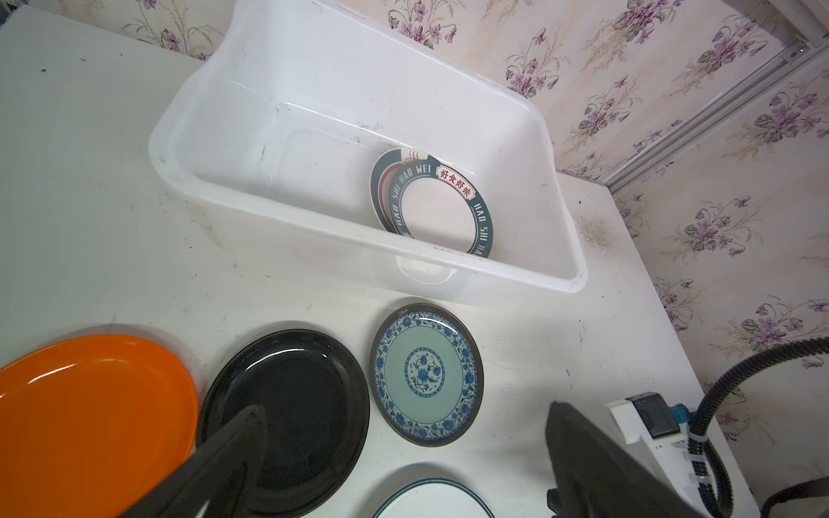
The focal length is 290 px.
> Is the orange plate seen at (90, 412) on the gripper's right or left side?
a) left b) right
a
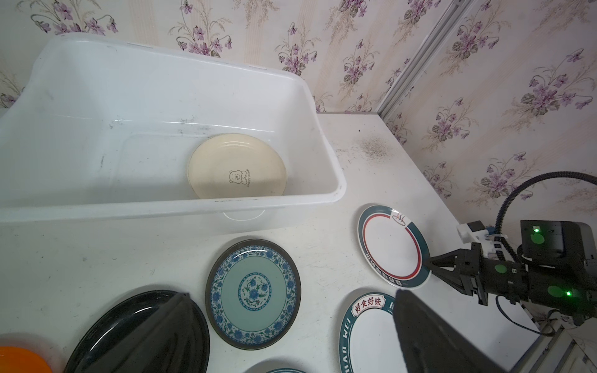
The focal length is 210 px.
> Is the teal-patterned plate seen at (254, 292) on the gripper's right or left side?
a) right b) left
b
